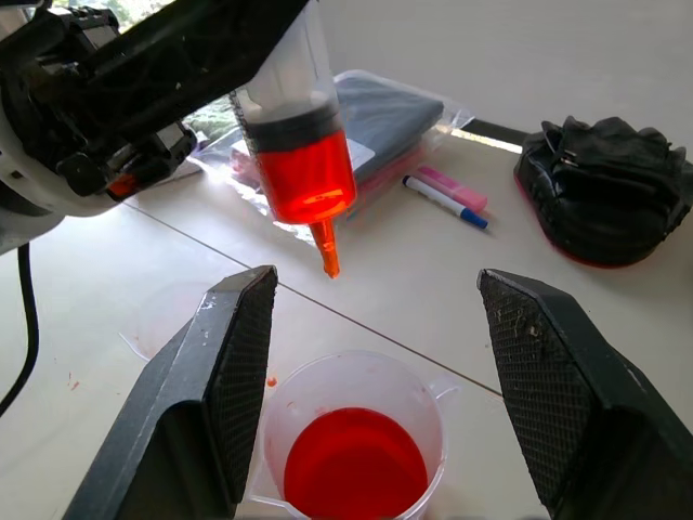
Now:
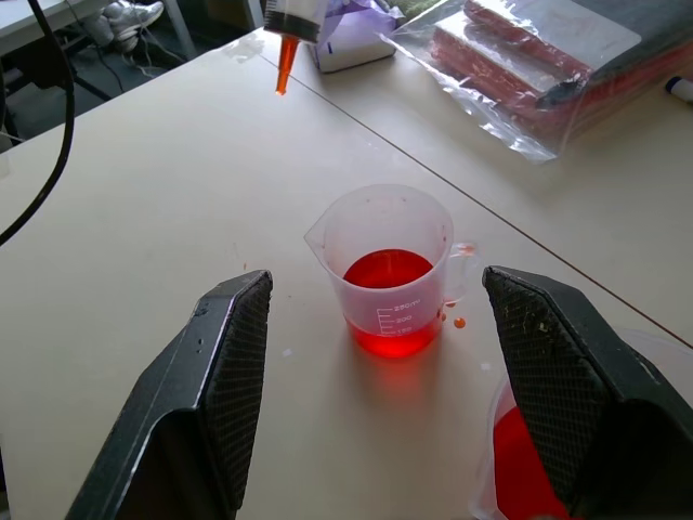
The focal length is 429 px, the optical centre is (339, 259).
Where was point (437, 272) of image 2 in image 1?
hidden
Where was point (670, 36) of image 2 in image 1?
[393, 151]
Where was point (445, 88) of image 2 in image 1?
[243, 196]
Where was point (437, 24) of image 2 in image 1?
[233, 146]
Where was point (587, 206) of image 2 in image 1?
[358, 274]
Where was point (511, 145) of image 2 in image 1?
[298, 236]
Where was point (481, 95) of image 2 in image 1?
hidden
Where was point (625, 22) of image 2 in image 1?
[362, 142]
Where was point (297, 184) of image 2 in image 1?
[120, 290]
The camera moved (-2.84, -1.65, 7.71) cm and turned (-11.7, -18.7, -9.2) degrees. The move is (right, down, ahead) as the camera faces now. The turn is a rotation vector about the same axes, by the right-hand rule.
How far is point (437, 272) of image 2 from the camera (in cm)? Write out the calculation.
In image 1: hidden, so can't triangulate
Depth ≈ 22.1 cm
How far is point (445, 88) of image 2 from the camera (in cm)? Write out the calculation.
In image 1: (243, 196)
Lens distortion: small
Corrected for the turn = (243, 196) rotated by (11.7, 18.7, 9.2) degrees = (402, 100)
Disparity in x = 402 - 445 = -43 px
Pixels from centre = 402 - 339 = 63 px
Depth = (focal length · move right - pixels from centre · move ahead) / disparity = (429 · (-2.84) - 63 · 7.71) / (-43) = (-1218.36 - 485.73) / (-43) = -1704.09 / (-43) = 39.6 cm
